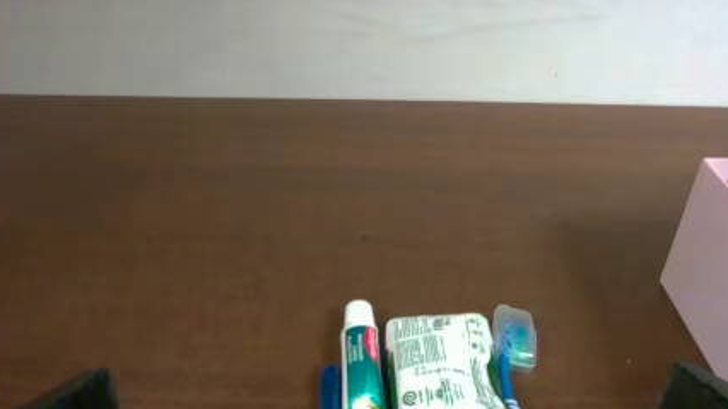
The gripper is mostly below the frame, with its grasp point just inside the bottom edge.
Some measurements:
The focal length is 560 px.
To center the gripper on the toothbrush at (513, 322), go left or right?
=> right
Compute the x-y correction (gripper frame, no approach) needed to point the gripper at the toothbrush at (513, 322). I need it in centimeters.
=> right by 6.9 and down by 13.3
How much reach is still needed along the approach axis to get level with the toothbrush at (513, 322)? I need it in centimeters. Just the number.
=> 18.6
